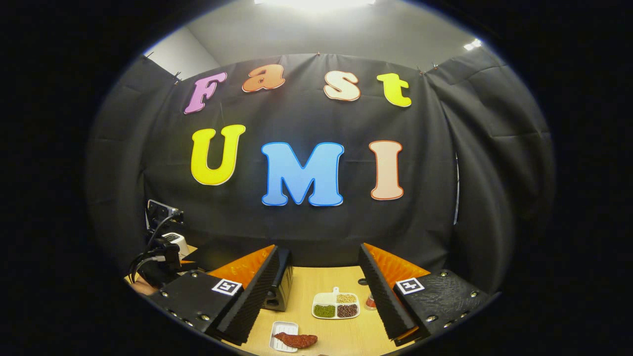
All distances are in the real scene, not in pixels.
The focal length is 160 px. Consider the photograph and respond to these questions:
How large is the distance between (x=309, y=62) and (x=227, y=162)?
715 mm

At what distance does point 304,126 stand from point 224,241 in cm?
70.6

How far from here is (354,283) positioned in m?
0.494

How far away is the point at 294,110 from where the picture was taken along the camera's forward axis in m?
0.608

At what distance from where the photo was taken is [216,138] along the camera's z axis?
593 mm

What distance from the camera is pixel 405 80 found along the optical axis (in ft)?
1.978

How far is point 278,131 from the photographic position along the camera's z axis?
611 millimetres

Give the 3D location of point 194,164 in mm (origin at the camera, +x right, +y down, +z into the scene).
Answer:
(-585, -90, 581)

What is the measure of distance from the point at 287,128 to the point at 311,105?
6.32 inches

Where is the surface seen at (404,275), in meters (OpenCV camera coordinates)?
(0.059, 0.072, 0.077)

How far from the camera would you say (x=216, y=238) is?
60.1 centimetres

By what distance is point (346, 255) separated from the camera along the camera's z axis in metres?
0.632

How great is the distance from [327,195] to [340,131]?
30.1 cm

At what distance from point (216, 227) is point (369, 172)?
2.438ft

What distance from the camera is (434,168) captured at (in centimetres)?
60.5

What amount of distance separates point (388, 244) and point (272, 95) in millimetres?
950

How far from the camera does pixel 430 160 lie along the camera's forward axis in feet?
1.986

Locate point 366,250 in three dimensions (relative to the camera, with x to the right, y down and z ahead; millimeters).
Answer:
(45, 72, 126)
